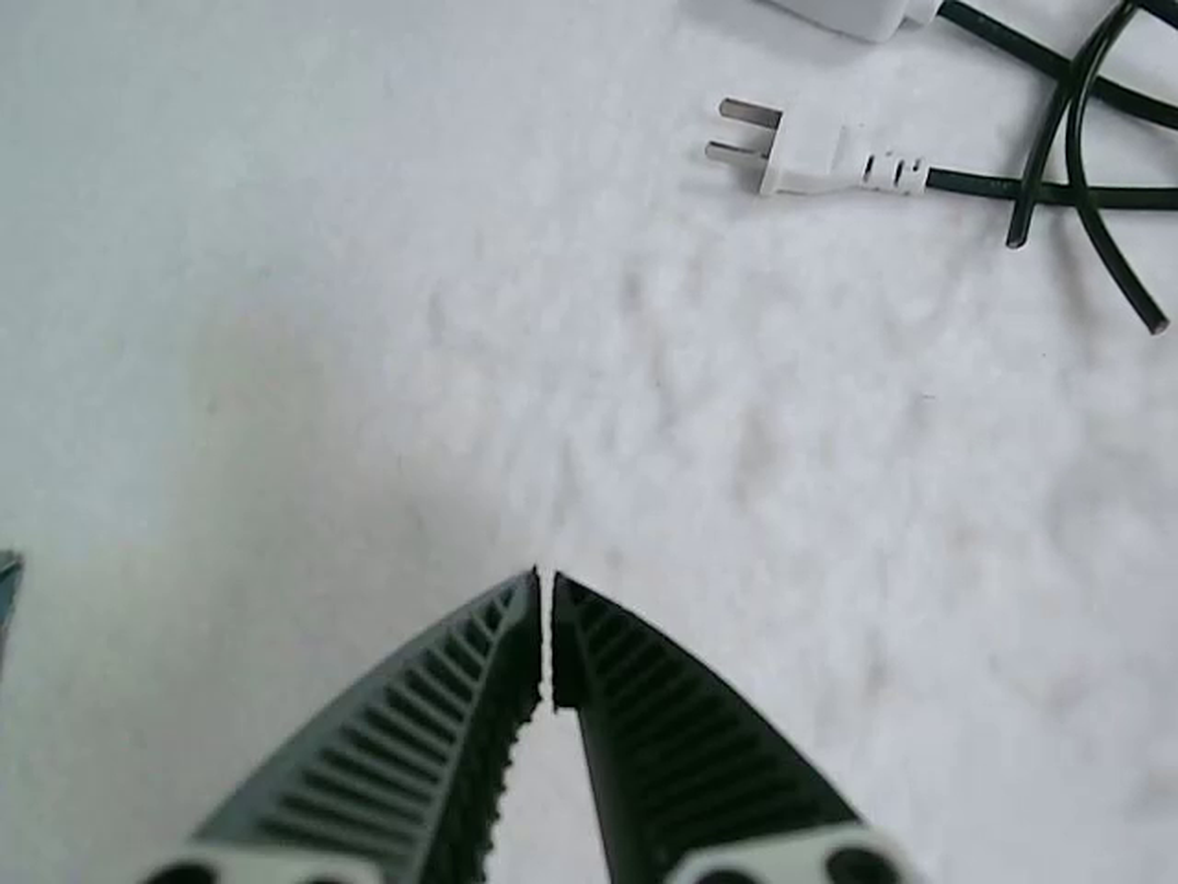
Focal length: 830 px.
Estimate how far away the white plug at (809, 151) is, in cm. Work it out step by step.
Physical span ~ 5.1 cm
Edge pixels: (711, 143), (924, 161)
Span in pixels = sqrt((924 - 711)**2 + (161 - 143)**2) = 214 px
Depth = focal length * physical span / span in pixels = 830 * 5.1 / 214 = 19.8 cm
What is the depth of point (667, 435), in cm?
19.3
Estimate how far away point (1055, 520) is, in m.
0.173
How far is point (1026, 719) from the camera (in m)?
0.163
